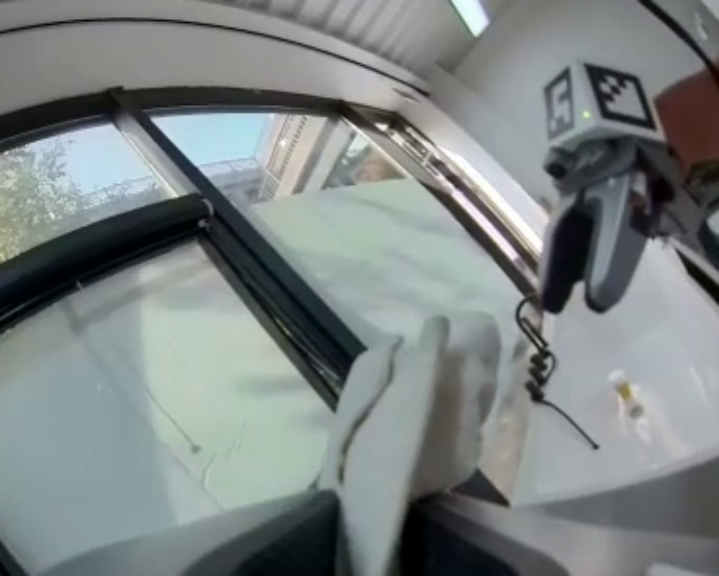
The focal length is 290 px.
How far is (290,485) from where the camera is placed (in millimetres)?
584

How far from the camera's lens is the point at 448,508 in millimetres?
72

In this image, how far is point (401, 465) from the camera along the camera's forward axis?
79 mm

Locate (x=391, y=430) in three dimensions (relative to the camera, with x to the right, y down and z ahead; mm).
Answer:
(11, 45, 86)

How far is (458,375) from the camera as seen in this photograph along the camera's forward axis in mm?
103

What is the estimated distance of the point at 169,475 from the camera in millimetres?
426

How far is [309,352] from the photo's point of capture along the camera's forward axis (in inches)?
30.10

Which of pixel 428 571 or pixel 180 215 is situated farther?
pixel 180 215

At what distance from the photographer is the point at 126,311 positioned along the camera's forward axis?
57.8 cm

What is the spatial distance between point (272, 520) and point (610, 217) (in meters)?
0.23

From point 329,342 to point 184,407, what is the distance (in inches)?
15.37

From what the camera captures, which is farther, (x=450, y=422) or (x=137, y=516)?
(x=137, y=516)

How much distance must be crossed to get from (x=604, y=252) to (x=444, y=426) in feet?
0.50

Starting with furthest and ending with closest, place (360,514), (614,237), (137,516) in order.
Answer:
(137,516) > (614,237) > (360,514)

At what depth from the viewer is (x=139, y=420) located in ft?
1.49

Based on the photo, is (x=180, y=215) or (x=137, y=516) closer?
(x=137, y=516)

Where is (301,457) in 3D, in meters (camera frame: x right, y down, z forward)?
(-0.148, 0.429, 0.658)

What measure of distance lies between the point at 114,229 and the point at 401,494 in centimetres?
79.1

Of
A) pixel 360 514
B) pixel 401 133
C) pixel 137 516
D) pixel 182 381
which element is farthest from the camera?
pixel 401 133

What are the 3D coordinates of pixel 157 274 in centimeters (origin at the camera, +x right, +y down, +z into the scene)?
(-53.7, -5.5, 70.3)

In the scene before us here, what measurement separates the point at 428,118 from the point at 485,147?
738mm

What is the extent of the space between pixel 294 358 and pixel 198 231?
45.8cm

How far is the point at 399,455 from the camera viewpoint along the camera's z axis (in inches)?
3.17
